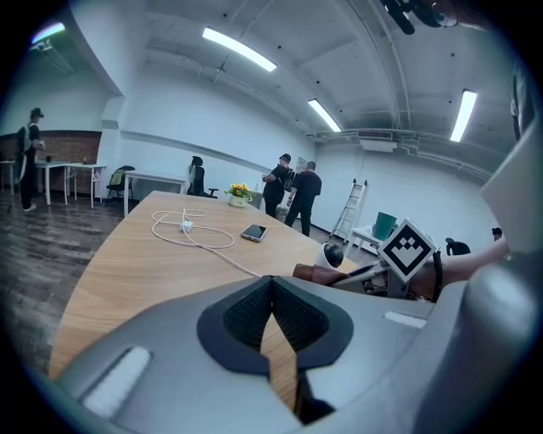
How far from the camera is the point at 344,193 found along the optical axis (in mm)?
3673

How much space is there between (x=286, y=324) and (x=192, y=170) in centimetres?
265.6

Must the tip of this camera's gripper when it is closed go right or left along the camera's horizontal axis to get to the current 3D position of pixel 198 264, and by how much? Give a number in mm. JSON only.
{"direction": "left", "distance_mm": 174}

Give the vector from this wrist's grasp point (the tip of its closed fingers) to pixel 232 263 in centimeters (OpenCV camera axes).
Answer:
(-10.6, 7.1, 19.8)

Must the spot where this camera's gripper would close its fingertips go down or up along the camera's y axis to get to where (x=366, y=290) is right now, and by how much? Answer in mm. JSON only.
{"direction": "down", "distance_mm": 72}

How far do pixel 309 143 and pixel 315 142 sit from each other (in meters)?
0.37

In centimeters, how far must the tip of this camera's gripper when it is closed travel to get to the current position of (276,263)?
26.9

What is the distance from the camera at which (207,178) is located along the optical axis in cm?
282.0

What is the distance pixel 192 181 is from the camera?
216.6 centimetres

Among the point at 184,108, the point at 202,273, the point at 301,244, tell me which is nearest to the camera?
the point at 202,273

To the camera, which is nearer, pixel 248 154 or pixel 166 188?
pixel 166 188

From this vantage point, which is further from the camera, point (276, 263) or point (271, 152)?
point (271, 152)

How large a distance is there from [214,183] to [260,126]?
1.95 meters

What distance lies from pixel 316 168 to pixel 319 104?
2686mm

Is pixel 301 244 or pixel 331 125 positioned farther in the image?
pixel 331 125

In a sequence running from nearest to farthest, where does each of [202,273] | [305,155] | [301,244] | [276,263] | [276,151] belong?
[202,273], [276,263], [301,244], [276,151], [305,155]

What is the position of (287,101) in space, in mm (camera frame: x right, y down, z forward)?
(428, -2965, 2694)

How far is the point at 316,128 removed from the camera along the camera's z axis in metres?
3.60

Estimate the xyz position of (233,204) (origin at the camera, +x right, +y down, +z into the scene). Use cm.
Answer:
(-27.6, -7.3, 93.4)

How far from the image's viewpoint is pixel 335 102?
2.31 meters

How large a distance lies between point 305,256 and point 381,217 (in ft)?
4.15

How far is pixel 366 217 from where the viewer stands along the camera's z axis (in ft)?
10.22

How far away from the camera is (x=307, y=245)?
563 millimetres

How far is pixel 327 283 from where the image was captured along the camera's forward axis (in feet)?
0.74

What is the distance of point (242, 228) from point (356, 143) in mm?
4700

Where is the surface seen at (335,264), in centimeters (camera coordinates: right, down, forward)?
(15.4, 11.9, 27.6)

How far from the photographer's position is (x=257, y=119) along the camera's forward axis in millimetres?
2897
